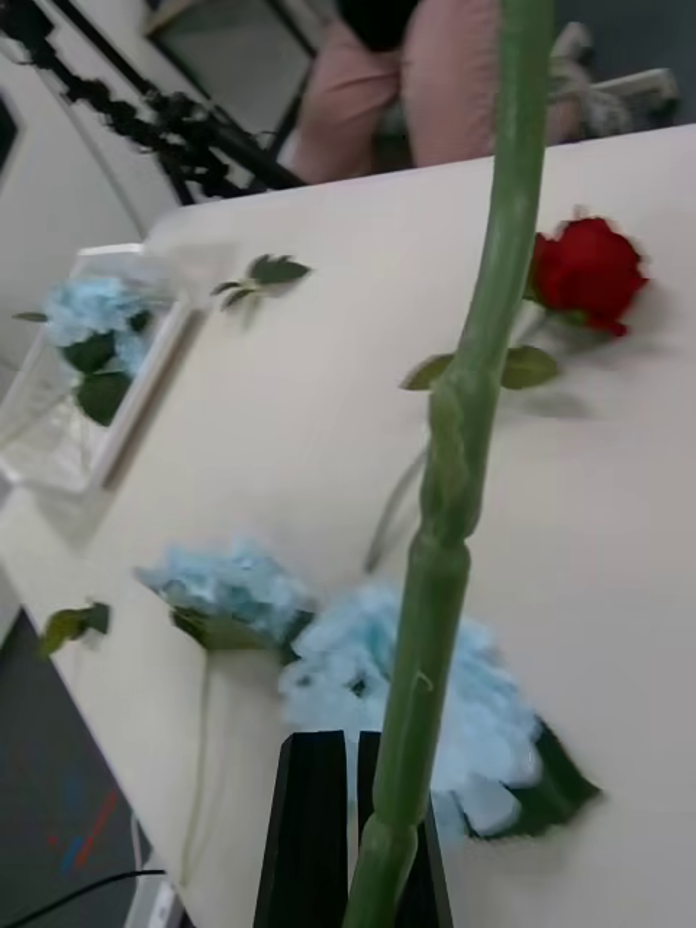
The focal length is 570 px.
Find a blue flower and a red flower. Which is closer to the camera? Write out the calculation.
Blue flower: at (247, 582), depth ≈ 46.1 cm
Red flower: at (593, 268), depth ≈ 36.5 cm
Comparison: 36.5 < 46.1
Closer to the camera: red flower
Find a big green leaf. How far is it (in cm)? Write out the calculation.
Location: (525, 366)
Edges: (529, 345), (529, 386)
Size in pixels = 386 − 345 = 41 px
Real size ≈ 2.9 cm
Distance from the camera = focal length × real size / size in pixels = 570 × 2.9 / 41 = 40.3 cm
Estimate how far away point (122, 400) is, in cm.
86.2
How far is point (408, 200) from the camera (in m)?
0.621
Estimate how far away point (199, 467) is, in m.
0.691
